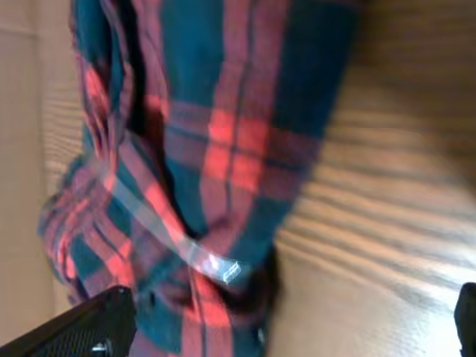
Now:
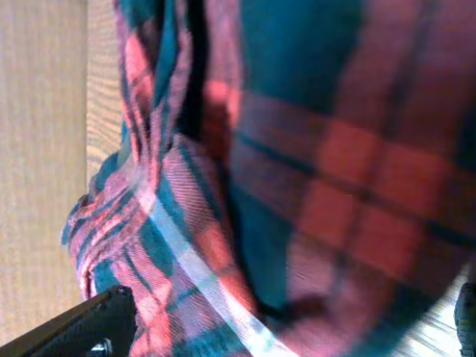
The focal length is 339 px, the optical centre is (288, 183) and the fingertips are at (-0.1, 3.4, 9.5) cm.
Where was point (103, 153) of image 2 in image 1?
[62, 164]
